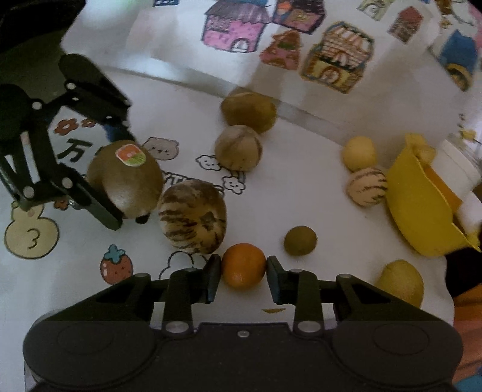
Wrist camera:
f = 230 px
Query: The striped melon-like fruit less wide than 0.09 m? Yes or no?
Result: yes
